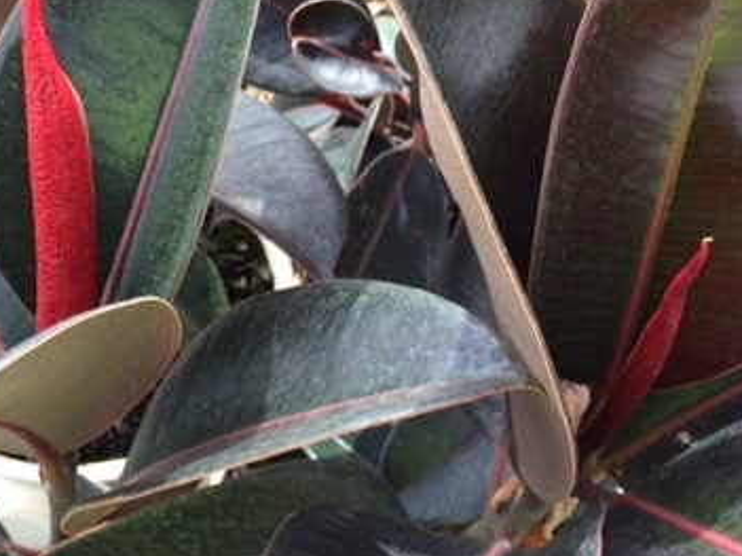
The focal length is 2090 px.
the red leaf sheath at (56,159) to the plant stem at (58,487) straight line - 6.1 inches
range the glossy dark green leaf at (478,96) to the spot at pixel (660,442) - 5.8 inches
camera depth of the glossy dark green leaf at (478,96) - 23.7 inches
